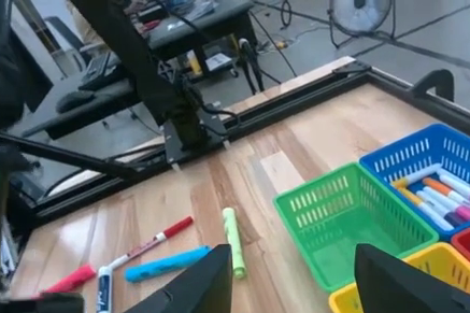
If someone wants to set a spoon beside the yellow-green marker @ (229, 213) on the same side as the gripper, which side, left or right, in the camera's view should they use?
Options: left | right
-> right
From the wrist camera's view, which side of the yellow-green marker @ (229, 213) faces toward the gripper: left or right?
Options: right | left
-> right
Would someone who claims the green basket @ (341, 211) lies right of the image centre be mistaken?
Options: yes | no
-> no
